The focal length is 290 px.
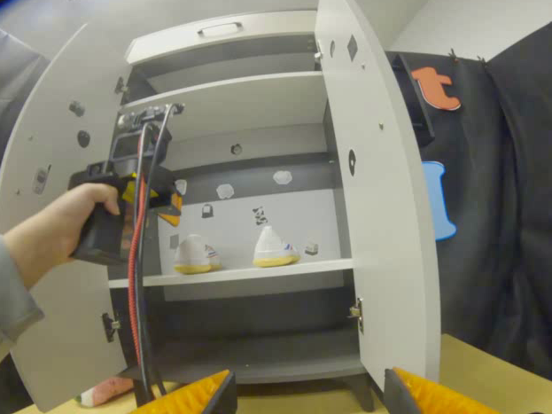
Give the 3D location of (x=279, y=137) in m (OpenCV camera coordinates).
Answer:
(0.006, -0.229, 0.804)

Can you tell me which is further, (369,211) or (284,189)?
(284,189)

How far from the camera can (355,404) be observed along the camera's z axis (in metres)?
0.382

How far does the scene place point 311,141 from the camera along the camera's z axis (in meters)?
0.793

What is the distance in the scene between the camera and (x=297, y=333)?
631mm

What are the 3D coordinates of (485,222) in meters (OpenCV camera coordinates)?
(0.745, 0.029, 0.815)

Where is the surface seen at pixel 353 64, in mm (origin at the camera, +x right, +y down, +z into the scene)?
(91, -215, 315)

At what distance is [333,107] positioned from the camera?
18.91 inches

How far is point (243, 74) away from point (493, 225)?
39.98 inches

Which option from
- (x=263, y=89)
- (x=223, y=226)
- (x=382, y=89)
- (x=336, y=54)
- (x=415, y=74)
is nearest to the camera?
(x=382, y=89)

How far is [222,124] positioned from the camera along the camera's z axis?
2.516 ft

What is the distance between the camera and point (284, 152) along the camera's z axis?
79.1 cm

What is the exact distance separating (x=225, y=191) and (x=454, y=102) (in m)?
0.997

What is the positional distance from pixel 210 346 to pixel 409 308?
0.544 m

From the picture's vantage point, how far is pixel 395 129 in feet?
0.750

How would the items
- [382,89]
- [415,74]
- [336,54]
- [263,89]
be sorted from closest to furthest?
[382,89]
[336,54]
[263,89]
[415,74]

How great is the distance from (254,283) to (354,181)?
1.444 feet

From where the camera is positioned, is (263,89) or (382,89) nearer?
(382,89)

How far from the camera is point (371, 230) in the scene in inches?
12.85

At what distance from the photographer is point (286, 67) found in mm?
740

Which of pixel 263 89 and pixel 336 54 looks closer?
pixel 336 54

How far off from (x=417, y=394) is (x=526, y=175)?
1.163 m

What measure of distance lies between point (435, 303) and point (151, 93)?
89.2 centimetres
